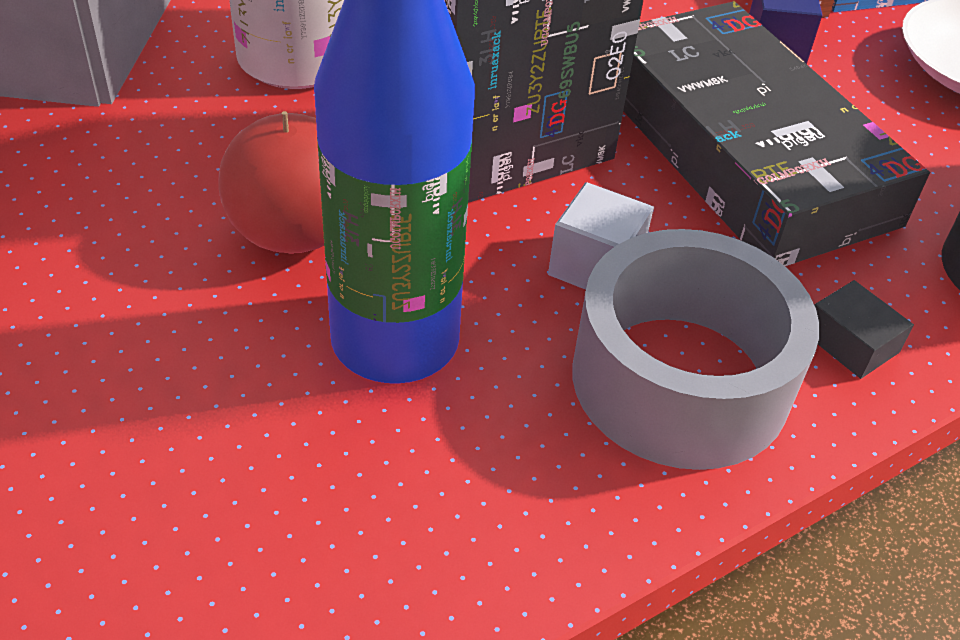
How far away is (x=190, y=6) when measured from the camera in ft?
2.259

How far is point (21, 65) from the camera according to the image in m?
0.597

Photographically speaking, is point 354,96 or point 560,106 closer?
point 354,96

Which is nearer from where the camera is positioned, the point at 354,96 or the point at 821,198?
the point at 354,96

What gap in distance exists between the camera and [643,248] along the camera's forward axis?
1.594 ft

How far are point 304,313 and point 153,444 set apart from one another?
0.314ft

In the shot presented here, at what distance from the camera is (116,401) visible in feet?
1.546

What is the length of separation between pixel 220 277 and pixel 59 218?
0.310 ft

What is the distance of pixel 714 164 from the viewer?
0.566 meters

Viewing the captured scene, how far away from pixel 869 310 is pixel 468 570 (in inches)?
8.95

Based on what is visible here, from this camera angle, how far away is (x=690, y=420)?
440 millimetres

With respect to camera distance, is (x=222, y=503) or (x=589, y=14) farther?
(x=589, y=14)

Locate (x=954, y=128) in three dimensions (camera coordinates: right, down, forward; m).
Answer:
(0.281, -0.114, 0.644)

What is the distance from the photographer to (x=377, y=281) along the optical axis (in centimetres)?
44.0

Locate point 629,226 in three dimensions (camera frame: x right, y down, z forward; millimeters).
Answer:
(71, -44, 513)

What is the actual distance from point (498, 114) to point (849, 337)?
0.199m

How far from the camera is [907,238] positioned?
574 millimetres

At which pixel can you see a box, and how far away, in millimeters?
(766, 136), 564 millimeters
